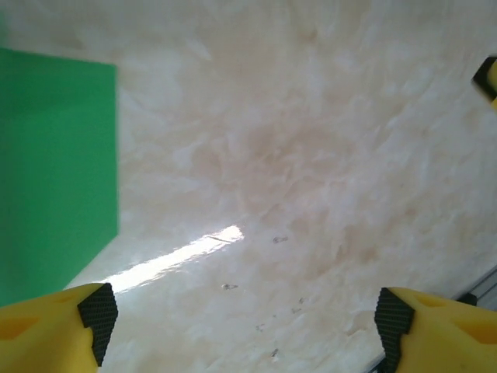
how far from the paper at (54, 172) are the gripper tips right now My estimate: 128 millimetres.
